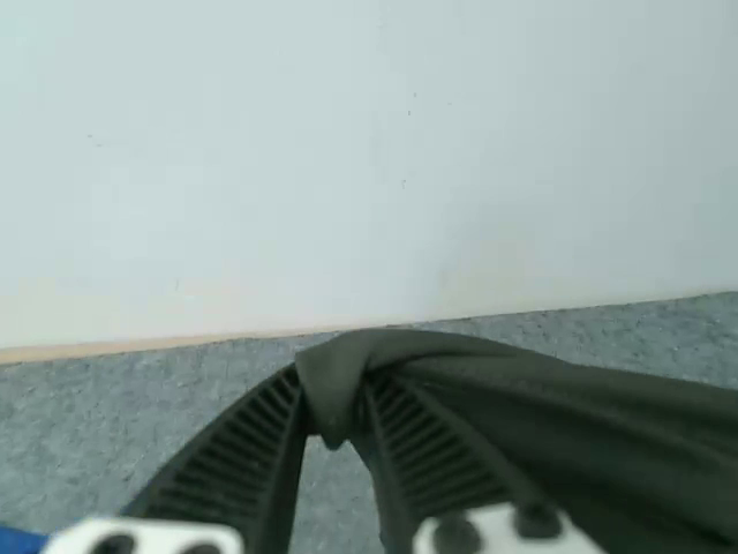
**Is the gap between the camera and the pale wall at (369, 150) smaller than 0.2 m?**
No

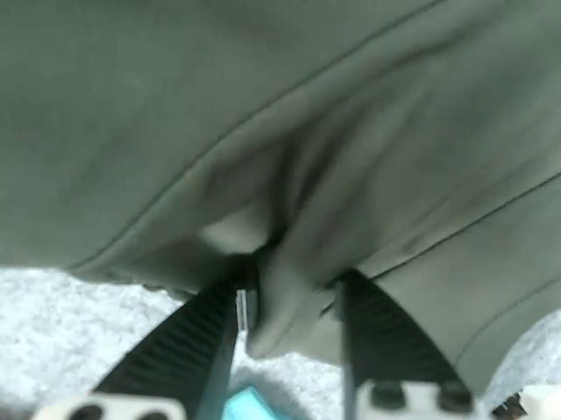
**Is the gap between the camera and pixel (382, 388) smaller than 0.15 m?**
Yes

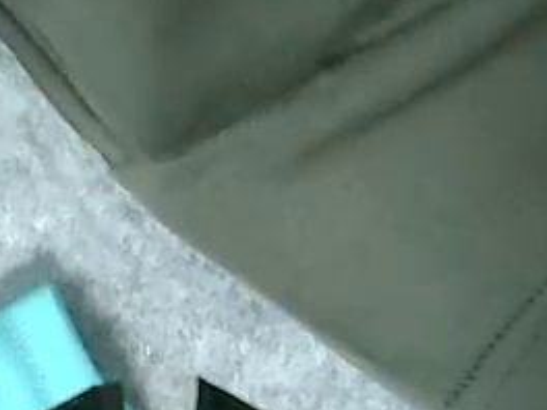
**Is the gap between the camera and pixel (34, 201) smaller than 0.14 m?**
No

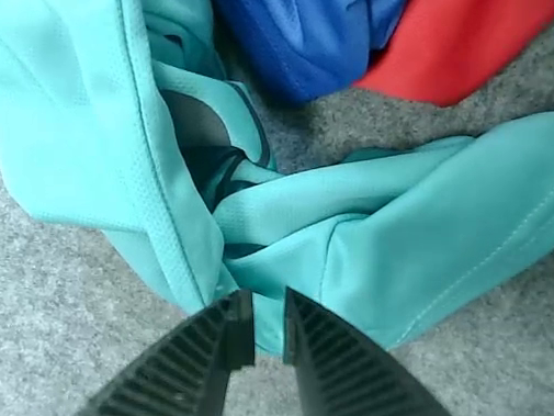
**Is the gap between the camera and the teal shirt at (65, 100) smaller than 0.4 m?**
Yes

